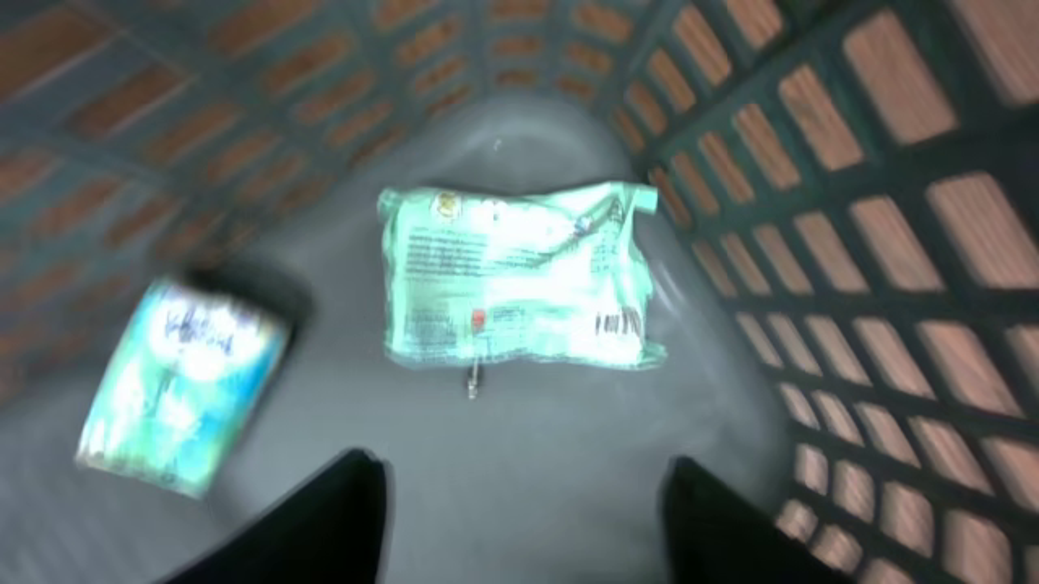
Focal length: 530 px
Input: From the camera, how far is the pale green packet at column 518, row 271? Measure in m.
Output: Around 0.216 metres.
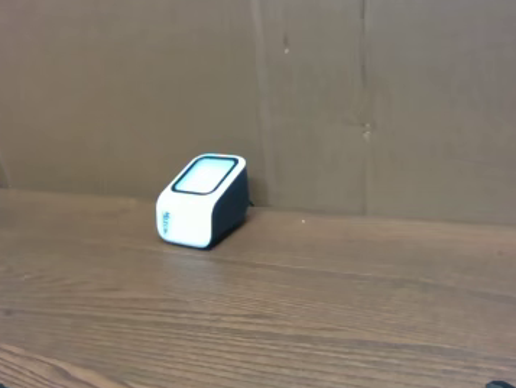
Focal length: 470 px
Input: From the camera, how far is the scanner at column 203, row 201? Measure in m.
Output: Around 0.584 metres.
